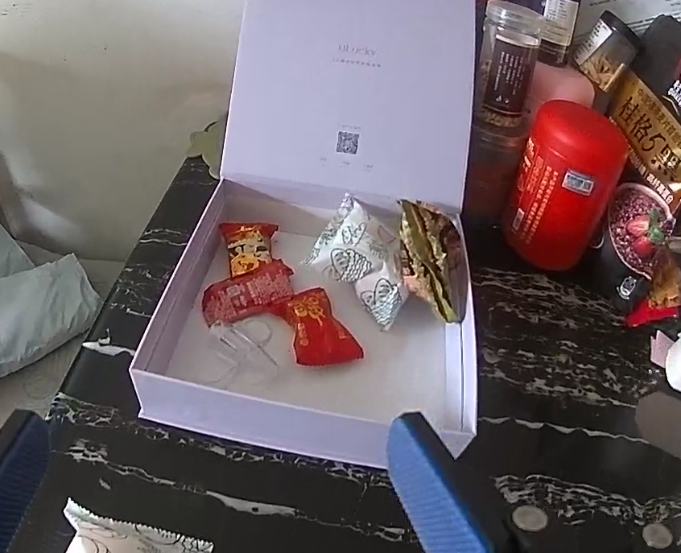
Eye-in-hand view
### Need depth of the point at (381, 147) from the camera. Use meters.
approximately 0.437 meters

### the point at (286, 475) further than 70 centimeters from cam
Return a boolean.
false

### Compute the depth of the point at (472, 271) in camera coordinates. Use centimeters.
approximately 48.1 centimeters

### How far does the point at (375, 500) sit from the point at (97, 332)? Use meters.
approximately 0.257 meters

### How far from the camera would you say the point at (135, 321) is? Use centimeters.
approximately 38.4 centimeters

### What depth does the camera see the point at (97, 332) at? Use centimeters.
approximately 37.1 centimeters

